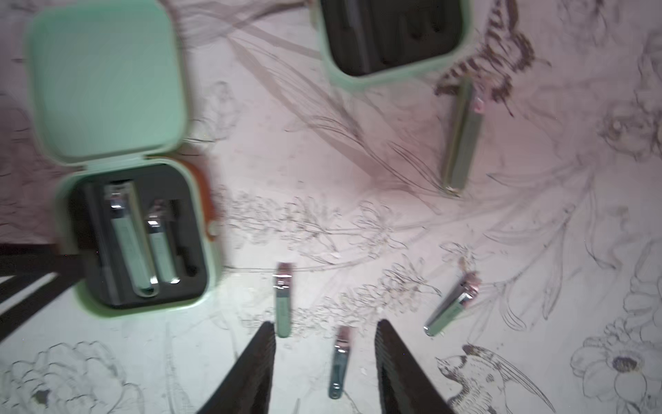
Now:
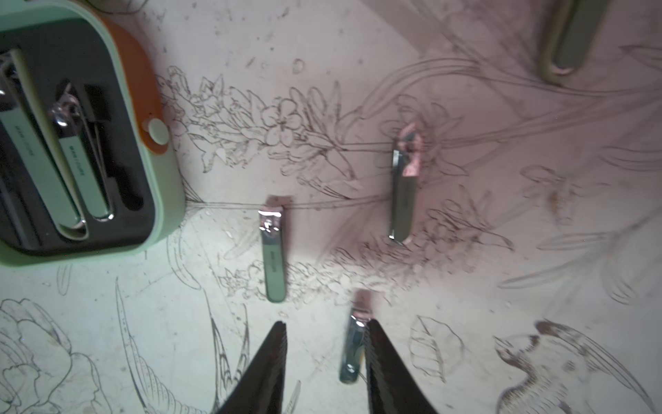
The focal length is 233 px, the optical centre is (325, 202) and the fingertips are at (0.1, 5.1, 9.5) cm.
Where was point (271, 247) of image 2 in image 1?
[281, 299]
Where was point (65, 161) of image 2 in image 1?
[150, 247]
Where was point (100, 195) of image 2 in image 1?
[170, 267]
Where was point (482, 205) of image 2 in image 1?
[418, 266]
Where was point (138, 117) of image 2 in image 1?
[205, 222]
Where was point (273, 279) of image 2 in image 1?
[282, 321]
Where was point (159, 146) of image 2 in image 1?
[213, 236]
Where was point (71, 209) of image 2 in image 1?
[147, 277]
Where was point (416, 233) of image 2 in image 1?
[377, 286]
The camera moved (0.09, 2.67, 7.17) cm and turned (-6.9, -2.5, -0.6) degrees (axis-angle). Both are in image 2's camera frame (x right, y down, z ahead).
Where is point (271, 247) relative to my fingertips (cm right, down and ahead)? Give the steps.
In image 1: (281, 299)
Lens distortion: small
With the camera's turn undone = (281, 299) rotated by (6.9, 2.5, 0.6) degrees = (292, 267)
Shift in x = 292 − 271 = 21 px
Pixels from centre = 292 − 325 = -33 px
Depth = (focal length × move right − pixels from centre × move ahead) ÷ shift = (233 × 0.09 − (-33) × 7.17) ÷ 21 = (20.97 − (-236.61)) ÷ 21 = 257.58 ÷ 21 = 12.3 cm
Right of the camera ≈ -2.9 cm
Down from the camera ≈ 2.2 cm
Offset = (right, down, depth) − fingertips = (-2.9, 2.2, 12.3) − (0.1, 5.1, 9.5) = (-3.0, -2.9, 2.8) cm
If I closed now, would that point be between the fingertips? no
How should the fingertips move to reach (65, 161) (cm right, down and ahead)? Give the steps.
In image 1: (150, 247)
Lens distortion: small
With the camera's turn undone = (150, 247) rotated by (6.9, 2.5, 0.6) degrees = (168, 216)
Shift in x = 168 − 65 = 103 px
Pixels from centre = 168 − 325 = -157 px
Depth = (focal length × move right − pixels from centre × move ahead) ÷ shift = (233 × 0.09 − (-157) × 7.17) ÷ 103 = (20.97 − (-1125.69)) ÷ 103 = 1146.66 ÷ 103 = 11.1 cm
Right of the camera ≈ -12.5 cm
Down from the camera ≈ -1.8 cm
Offset = (right, down, depth) − fingertips = (-12.5, -1.8, 11.1) − (0.1, 5.1, 9.5) = (-12.6, -6.9, 1.6) cm
If I closed now, would that point be between the fingertips? no
